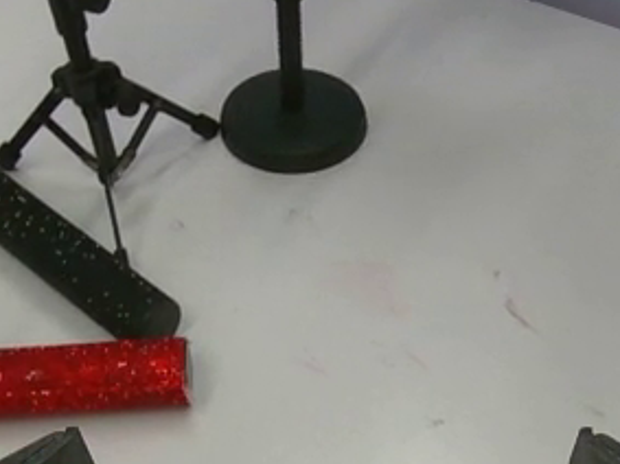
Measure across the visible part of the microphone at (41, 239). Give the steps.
Physical span ≈ 3.8 cm
Opposite edges: (22, 264), (61, 217)
Apparent span = sqrt((61 - 22)^2 + (264 - 217)^2) = 61 px
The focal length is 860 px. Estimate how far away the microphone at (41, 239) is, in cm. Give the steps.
Depth = focal length * physical span / apparent span = 860 * 3.8 / 61 = 53.6 cm
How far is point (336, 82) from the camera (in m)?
0.661
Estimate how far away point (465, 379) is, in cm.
51.1
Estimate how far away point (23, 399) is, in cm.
46.0
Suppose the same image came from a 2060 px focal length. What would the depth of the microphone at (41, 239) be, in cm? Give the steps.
Depth = focal length * physical span / apparent span = 2060 * 3.8 / 61 = 128.3 cm
